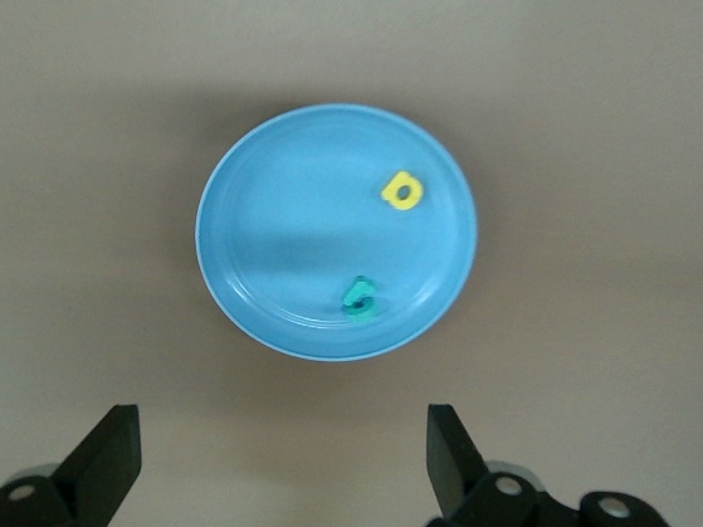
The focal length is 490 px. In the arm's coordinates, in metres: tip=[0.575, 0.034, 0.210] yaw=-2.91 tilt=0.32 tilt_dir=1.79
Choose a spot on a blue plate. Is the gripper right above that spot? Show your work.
Blue plate: at (288, 227)
Where the gripper would land: (302, 203)
Offset right in the image ~ -0.011 m
Offset up in the image ~ -0.019 m
Image right, in the arm's axes = (cos(yaw), sin(yaw)) = (cos(-2.91), sin(-2.91)) = (-0.973, -0.230)
Image up, in the arm's axes = (-sin(yaw), cos(yaw)) = (0.230, -0.973)
Move = offset right * image right + offset up * image up = -0.011 * (-0.973, -0.230) + (-0.019) * (0.230, -0.973) = (0.006, 0.021) m
New position = tip + move = (0.575, 0.034) + (0.006, 0.021) = (0.581, 0.055) m
Length of the move = sqrt(0.006**2 + 0.021**2) = 0.022 m
Lined up (within 0.02 m)? 0.022 >= 0.02, so no
